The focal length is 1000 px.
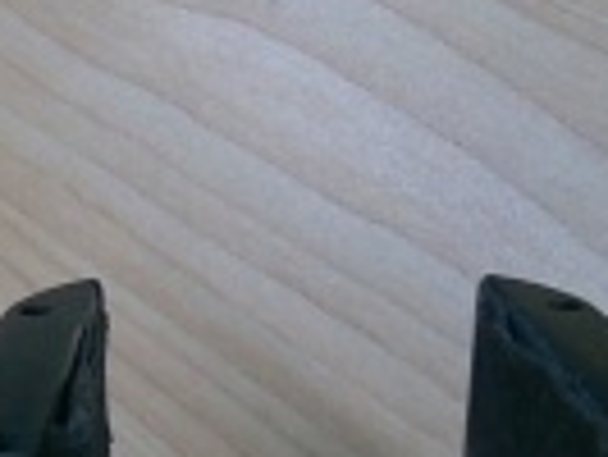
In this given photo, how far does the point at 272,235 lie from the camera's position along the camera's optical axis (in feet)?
0.49

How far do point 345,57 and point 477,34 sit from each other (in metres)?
0.02

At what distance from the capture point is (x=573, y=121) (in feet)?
0.50

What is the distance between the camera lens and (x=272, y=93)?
161mm

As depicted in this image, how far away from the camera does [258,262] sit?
0.15 m

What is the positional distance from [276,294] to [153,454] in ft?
0.10

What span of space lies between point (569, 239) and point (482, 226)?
1.2 cm

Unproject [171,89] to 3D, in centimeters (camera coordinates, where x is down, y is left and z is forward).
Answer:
(-2.3, 2.2, 16.4)

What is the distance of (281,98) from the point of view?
161mm

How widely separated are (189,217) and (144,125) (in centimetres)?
1.9

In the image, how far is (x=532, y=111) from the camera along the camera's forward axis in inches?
6.05

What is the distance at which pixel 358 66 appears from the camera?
16.1 centimetres

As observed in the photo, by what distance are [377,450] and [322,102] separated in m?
0.06

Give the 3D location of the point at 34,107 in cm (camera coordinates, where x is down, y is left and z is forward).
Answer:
(-2.0, 4.6, 16.6)

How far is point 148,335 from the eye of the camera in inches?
5.69

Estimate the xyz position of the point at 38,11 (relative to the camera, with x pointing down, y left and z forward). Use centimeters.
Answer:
(-3.9, 4.7, 17.5)

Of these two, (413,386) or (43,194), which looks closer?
(413,386)

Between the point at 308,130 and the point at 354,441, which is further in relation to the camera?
the point at 308,130

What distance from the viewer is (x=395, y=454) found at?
0.436ft

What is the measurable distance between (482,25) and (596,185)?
3.3cm
